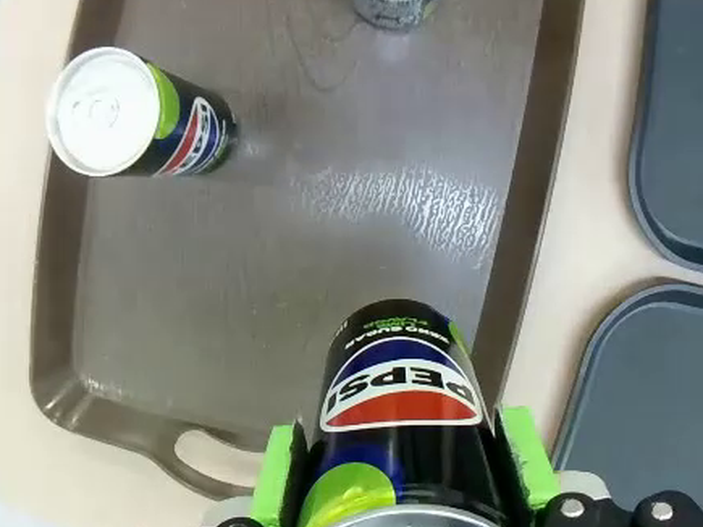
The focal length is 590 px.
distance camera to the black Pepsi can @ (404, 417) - 5 inches
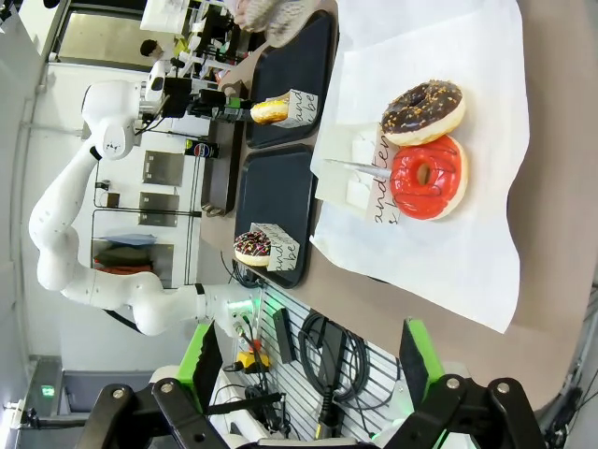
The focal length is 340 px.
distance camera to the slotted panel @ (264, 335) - 41 inches
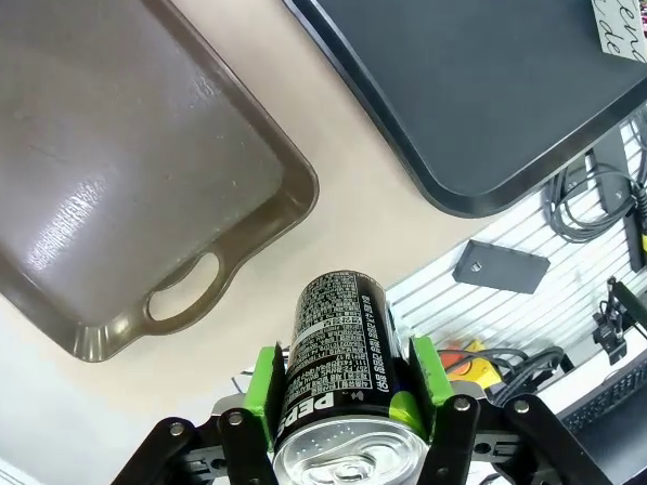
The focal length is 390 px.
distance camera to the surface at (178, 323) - 12 inches
